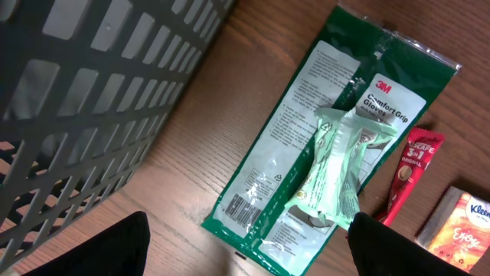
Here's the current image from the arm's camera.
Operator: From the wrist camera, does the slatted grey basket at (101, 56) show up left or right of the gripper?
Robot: left
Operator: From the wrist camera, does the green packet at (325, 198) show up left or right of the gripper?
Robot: right
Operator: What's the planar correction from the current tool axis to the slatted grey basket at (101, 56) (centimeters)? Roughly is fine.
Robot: left 7 cm, up 6 cm
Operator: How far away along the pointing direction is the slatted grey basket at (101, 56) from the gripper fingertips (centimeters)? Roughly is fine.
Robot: about 5 cm
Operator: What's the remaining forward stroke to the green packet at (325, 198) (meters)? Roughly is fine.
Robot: about 0.12 m
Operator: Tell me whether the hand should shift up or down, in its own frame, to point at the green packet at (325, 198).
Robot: down
